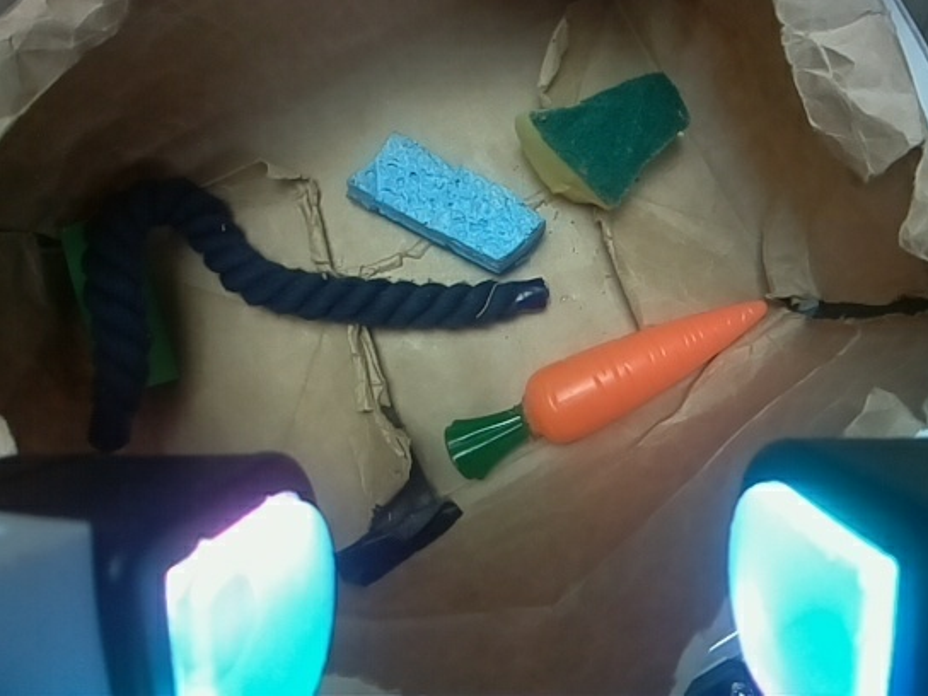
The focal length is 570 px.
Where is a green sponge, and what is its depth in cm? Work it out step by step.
Position in the image: (611, 133)
Endpoints: (536, 172), (688, 121)
Size in the image = √((688 − 536)² + (172 − 121)²) = 160 px
True size ≈ 5.8 cm
Depth = focal length × true size ÷ size in the image = 570 × 5.8 ÷ 160 = 20.7 cm
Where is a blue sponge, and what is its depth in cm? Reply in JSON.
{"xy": [447, 198], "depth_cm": 20.6}
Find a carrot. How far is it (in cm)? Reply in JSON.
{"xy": [632, 374], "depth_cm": 20.4}
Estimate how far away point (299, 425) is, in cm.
21.4
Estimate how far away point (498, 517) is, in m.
0.206
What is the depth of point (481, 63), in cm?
22.7
